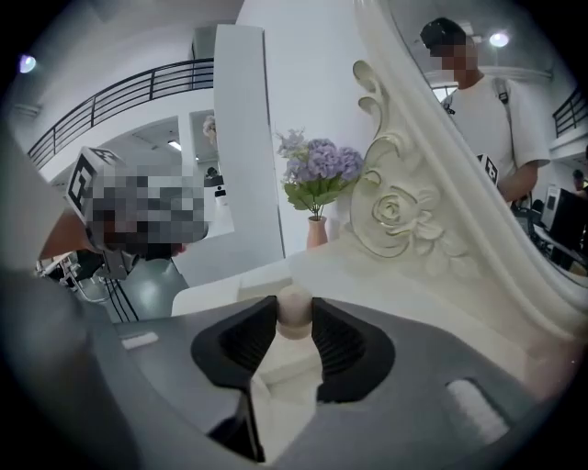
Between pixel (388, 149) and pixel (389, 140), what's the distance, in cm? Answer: They're about 1.1 cm apart.
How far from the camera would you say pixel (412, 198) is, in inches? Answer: About 5.3 in from the camera.
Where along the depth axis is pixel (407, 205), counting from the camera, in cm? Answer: 14.0 cm.
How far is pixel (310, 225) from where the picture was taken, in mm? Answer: Maybe 331 mm.
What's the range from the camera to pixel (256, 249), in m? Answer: It's about 0.758 m away.
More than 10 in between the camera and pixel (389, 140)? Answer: No.
